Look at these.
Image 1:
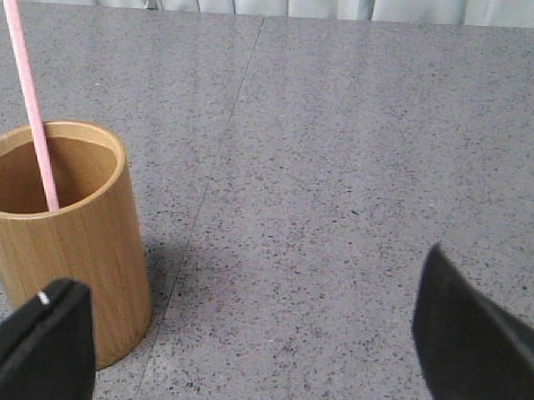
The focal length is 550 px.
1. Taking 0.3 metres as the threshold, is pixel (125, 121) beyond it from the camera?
Yes.
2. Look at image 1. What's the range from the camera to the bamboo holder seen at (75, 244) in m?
0.273 metres.
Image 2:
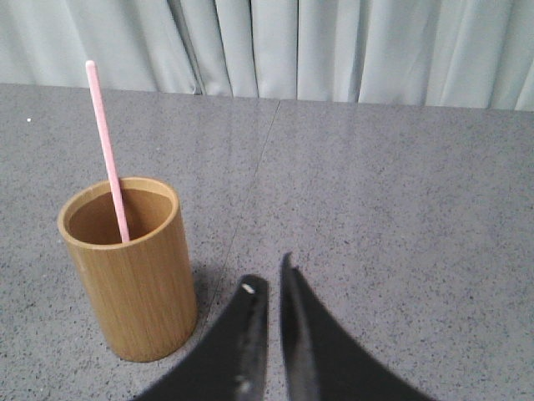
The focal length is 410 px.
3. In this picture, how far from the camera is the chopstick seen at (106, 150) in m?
0.309 metres.
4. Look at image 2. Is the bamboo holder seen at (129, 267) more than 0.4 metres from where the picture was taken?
No.
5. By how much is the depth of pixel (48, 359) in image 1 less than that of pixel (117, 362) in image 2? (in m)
0.244 metres.
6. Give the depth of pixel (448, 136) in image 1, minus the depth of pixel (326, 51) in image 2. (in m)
-0.167 metres.
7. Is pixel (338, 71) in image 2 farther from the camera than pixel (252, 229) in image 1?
Yes.
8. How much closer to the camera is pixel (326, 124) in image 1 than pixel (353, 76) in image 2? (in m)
0.170 metres.
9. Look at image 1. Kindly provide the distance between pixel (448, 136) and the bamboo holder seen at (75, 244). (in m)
0.372 metres.
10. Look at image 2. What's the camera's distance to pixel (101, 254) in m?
0.265 metres.
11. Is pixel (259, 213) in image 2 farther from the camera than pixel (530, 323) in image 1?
Yes.
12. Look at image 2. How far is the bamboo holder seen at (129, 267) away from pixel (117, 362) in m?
0.114 metres.
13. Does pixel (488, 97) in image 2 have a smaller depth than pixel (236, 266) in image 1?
No.
